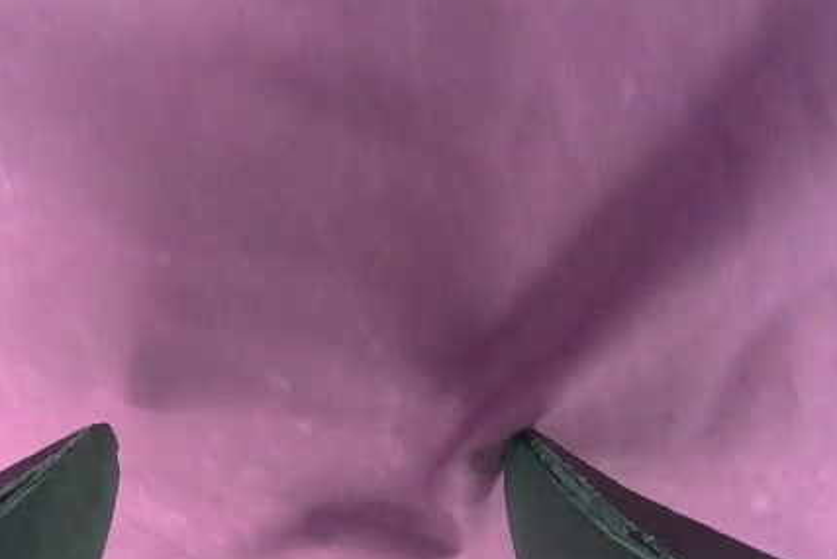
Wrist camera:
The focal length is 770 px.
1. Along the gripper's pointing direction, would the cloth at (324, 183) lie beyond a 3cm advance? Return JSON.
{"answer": false}
